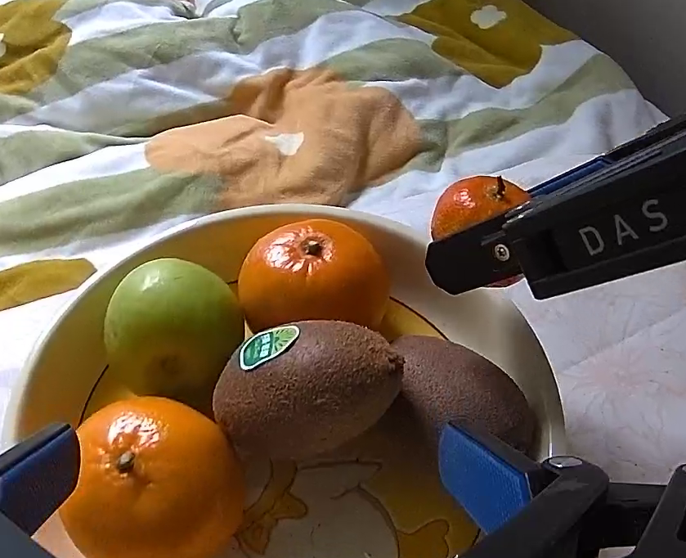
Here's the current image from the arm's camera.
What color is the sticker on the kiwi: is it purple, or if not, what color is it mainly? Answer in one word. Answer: Green
When you look at this photo, can you tell me which of the two, point (616,177) or point (602,376), is positioned farther away from the camera that took it? Answer: Point (602,376).
Can you tell how far the stickered kiwi at pixel (306,391) is from the camera? Answer: 7.2 inches.
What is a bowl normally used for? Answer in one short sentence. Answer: A bowl is normally used for holding or serving food.
From the viewpoint of this shot, is the green apple at pixel (171,334) under 4.7 inches away? Answer: Nope.
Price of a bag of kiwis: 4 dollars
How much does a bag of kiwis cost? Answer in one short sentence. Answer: A bag of kiwis costs 4 dollars.
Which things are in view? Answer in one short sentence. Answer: There are orange citrus fruits, a round green fruit, two brown kiwis, a bowl, a patterned cloth and parts of black and blue grippers.
